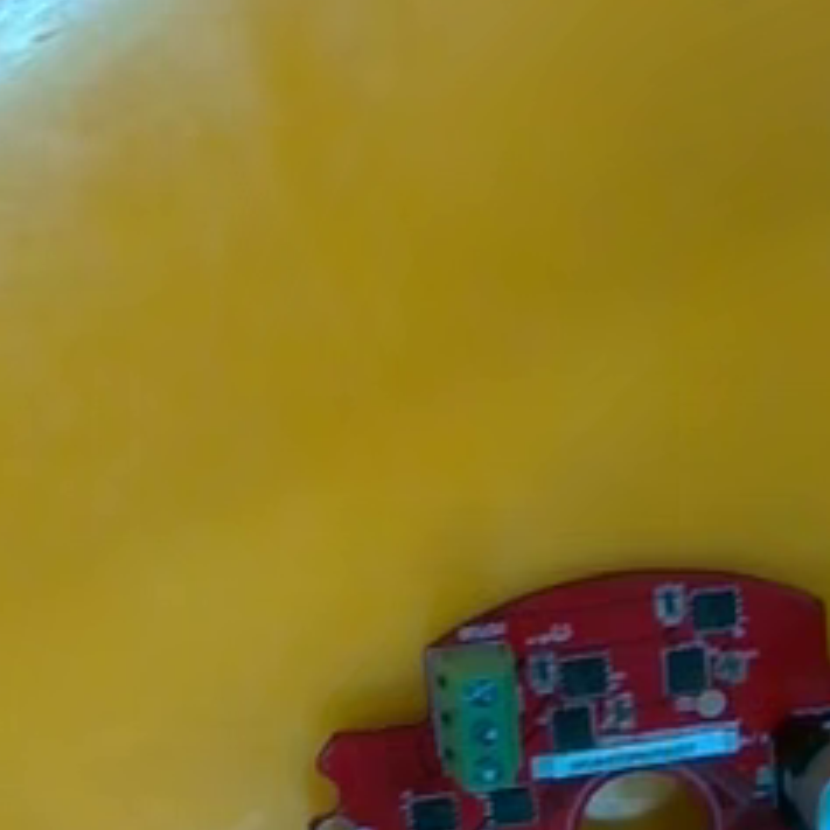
> How wide must the gripper open to fit around the green terminal block?
~1.1 centimetres
